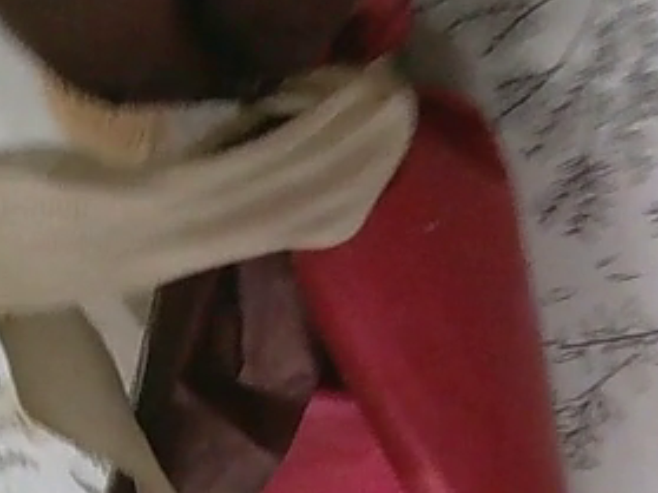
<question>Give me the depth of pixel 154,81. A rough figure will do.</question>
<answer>13 cm.</answer>
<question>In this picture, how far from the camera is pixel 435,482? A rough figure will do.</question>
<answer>15 cm.</answer>
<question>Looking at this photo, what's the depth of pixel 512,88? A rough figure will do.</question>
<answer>18 cm.</answer>
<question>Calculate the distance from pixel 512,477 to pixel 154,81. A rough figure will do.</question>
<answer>8 cm.</answer>
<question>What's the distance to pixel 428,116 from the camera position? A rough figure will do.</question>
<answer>15 cm.</answer>
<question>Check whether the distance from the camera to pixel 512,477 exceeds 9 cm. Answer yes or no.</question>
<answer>Yes.</answer>
